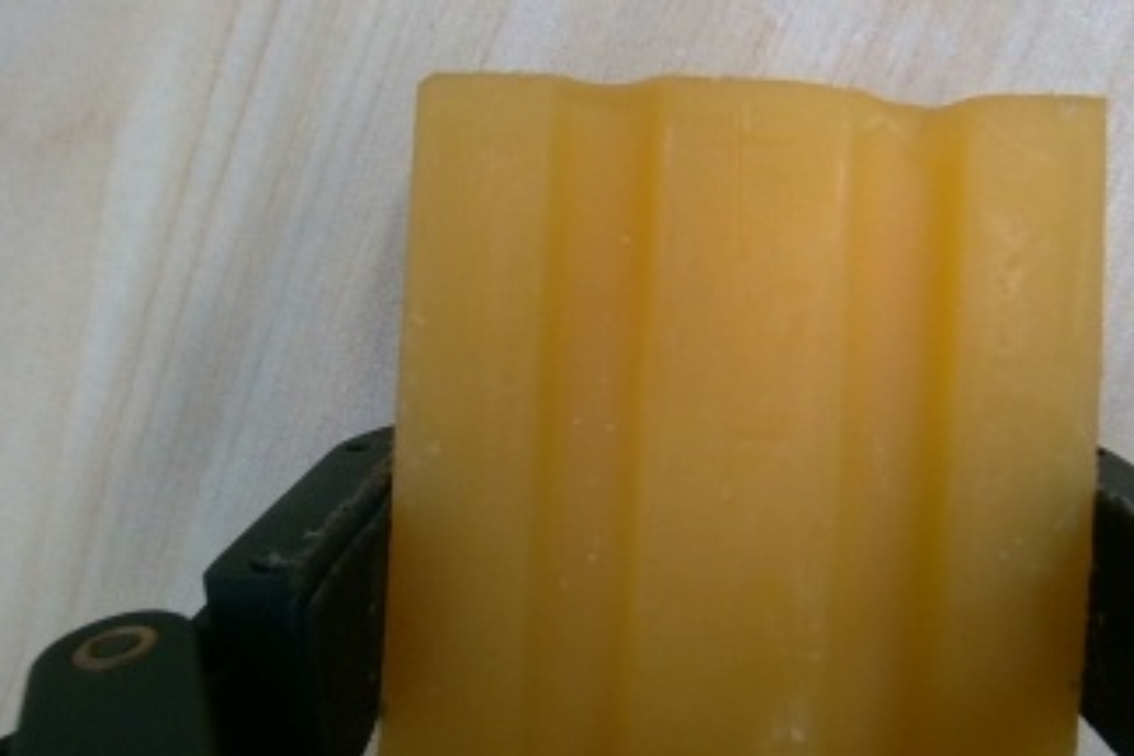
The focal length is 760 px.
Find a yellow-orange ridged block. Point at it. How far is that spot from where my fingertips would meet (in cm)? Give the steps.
Where the fingertips would meet: pixel (709, 470), depth ≈ 11.4 cm
Yellow-orange ridged block: pixel (740, 474), depth ≈ 6.9 cm
Forward = object depth - fingertip depth = 6.9 - 11.4 = -4.5 cm
Right of the fingertips ≈ -0.1 cm
Down from the fingertips ≈ -0.3 cm
Straight-line distance = √(forward² + right² + down²) = √((-4.5)² + (-0.1)² + (-0.3)²) = 4.5 cm
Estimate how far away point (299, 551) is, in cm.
6.6
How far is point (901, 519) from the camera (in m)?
0.071
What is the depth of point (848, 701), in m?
0.070
